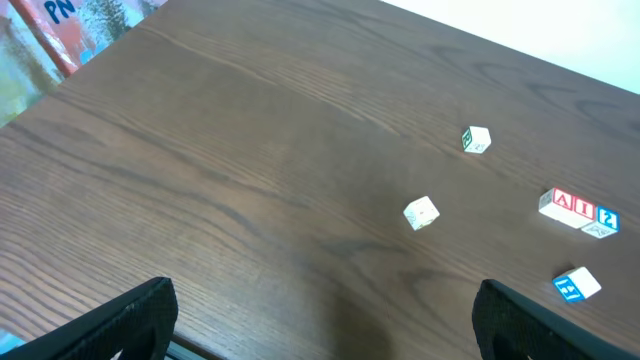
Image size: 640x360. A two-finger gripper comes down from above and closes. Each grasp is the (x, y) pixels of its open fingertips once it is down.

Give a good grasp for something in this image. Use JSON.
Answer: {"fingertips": [[562, 304], [568, 264]]}

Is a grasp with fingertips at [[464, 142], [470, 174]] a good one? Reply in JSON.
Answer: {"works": false, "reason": "finger_hits_object"}

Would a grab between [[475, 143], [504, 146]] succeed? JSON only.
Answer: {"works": false, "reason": "finger_hits_object"}

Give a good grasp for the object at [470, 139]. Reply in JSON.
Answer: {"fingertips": [[451, 140], [495, 147]]}

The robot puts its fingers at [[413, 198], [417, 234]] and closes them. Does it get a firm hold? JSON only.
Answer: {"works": true}

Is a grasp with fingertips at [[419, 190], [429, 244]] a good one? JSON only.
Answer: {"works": true}

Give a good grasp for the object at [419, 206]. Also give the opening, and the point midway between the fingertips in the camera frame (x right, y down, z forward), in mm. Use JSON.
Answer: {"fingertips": [[399, 226], [440, 211]], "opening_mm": 66, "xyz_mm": [133, 52, 442]}

